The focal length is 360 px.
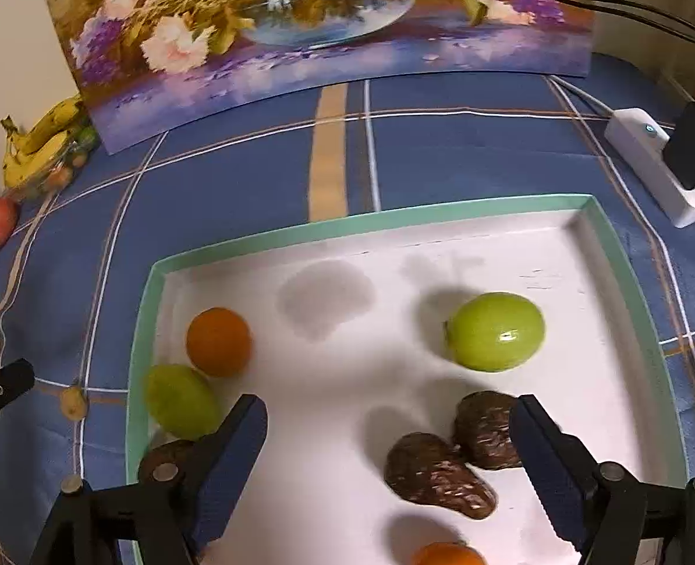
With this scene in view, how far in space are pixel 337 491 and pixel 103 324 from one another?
0.728ft

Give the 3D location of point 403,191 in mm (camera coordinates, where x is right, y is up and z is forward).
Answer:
(37, 61, 232)

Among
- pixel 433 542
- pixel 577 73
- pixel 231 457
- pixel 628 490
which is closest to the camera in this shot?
pixel 628 490

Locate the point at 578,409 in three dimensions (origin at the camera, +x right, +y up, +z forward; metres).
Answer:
(0.120, -0.066, 0.151)

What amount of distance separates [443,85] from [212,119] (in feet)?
0.79

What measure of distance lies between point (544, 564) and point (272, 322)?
205 mm

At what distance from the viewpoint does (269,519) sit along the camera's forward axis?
15.5cm

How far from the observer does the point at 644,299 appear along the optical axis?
143mm

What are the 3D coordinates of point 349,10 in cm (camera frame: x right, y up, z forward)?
(-0.6, 25.7, 26.6)

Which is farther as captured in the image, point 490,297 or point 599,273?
point 599,273

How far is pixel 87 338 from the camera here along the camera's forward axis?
23.7cm

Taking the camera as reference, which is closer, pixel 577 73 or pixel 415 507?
pixel 415 507

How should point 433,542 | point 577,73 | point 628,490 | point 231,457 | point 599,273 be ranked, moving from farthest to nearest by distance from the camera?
point 577,73 → point 599,273 → point 433,542 → point 231,457 → point 628,490

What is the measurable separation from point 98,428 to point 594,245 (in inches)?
14.23

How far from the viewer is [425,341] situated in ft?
0.61

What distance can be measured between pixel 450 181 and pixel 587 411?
17.0cm

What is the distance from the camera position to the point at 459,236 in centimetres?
21.1

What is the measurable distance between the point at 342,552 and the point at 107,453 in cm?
17.4

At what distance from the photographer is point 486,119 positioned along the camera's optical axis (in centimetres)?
26.5

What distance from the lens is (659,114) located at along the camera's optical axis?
0.25m

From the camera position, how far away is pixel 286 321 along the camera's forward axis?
208 mm

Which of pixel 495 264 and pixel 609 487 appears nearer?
pixel 609 487

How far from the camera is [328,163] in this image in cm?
25.8
